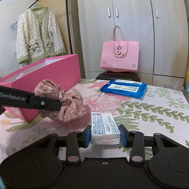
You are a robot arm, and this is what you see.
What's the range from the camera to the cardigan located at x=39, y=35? 87.9 cm
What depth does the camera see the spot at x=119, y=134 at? 11.3 cm
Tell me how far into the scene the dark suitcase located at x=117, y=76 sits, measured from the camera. 84.7 cm
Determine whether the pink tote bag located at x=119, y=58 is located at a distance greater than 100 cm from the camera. no
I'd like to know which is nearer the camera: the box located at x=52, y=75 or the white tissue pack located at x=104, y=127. the white tissue pack
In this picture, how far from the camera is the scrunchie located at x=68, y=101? 17.6 cm
